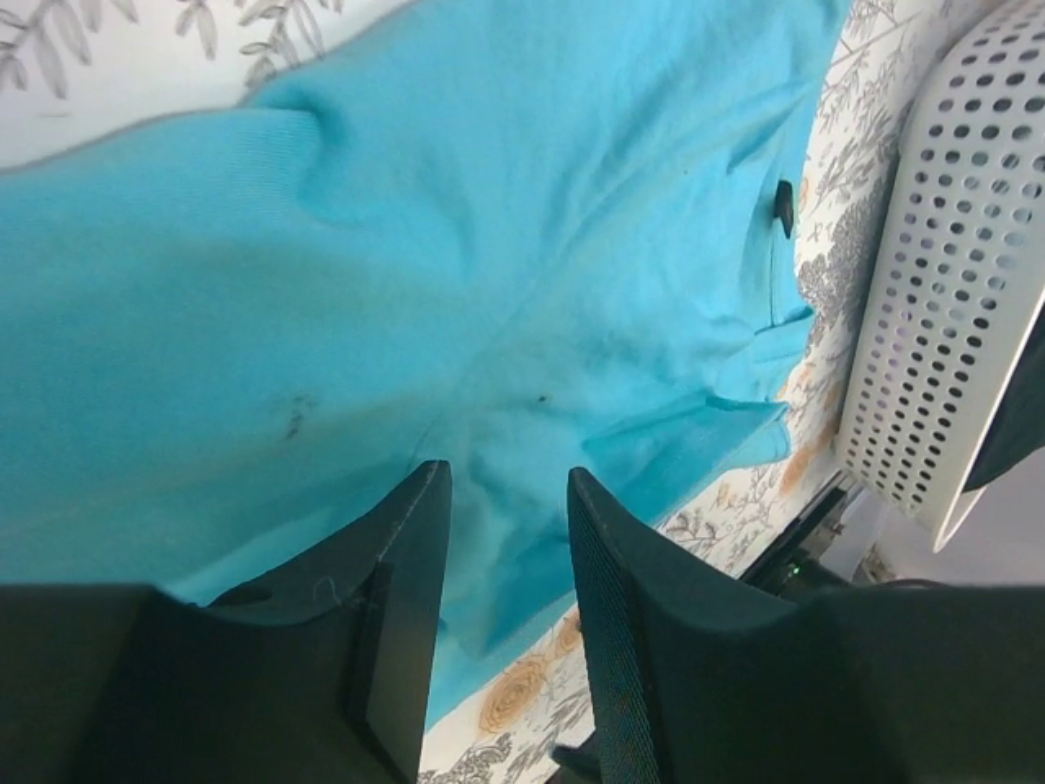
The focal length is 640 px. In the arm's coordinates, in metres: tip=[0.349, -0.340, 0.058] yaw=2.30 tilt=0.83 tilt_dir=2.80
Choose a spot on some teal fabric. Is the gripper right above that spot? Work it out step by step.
Teal fabric: pixel (480, 244)
Where the gripper would land: (438, 433)
Offset right in the image ~ 0.016 m
Offset up in the image ~ 0.046 m
Image right, in the arm's axes = (cos(yaw), sin(yaw)) = (cos(2.30), sin(2.30)) = (-0.666, 0.746)
Image up, in the arm's axes = (-sin(yaw), cos(yaw)) = (-0.746, -0.666)
Move = offset right * image right + offset up * image up = 0.016 * (-0.666, 0.746) + 0.046 * (-0.746, -0.666) = (-0.045, -0.019) m
Goal = tip + move = (0.349, -0.340) + (-0.045, -0.019) = (0.304, -0.359) m
Distance to move = sqrt((-0.045)**2 + (-0.019)**2) = 0.049 m
Lined up (within 0.02 m)? 0.049 >= 0.02, so no
